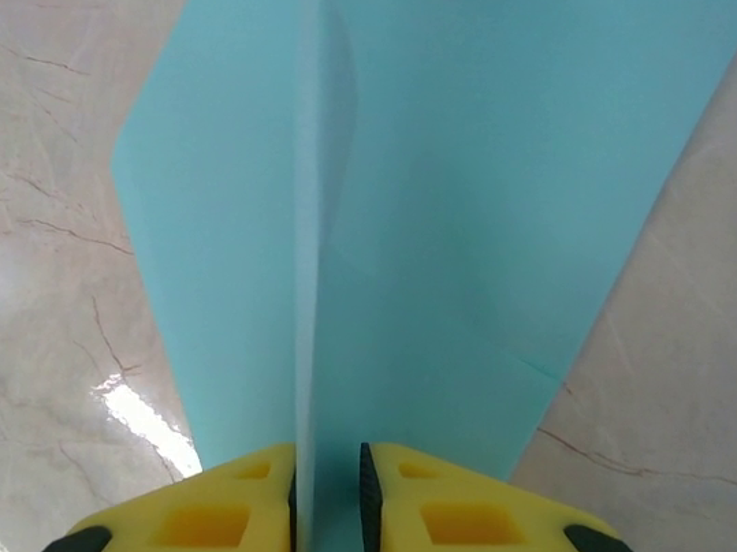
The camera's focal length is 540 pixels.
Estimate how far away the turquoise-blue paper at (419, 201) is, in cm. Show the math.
True size ~ 9.5 cm
Endpoints: (157, 62), (603, 298)
Size in the image = sqrt((603 - 157)**2 + (298 - 62)**2) = 505 px
Depth = focal length * true size / size in the image = 540 * 9.5 / 505 = 10.2 cm
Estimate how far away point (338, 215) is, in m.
0.098
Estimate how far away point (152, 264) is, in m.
0.107
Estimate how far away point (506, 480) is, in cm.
9.0
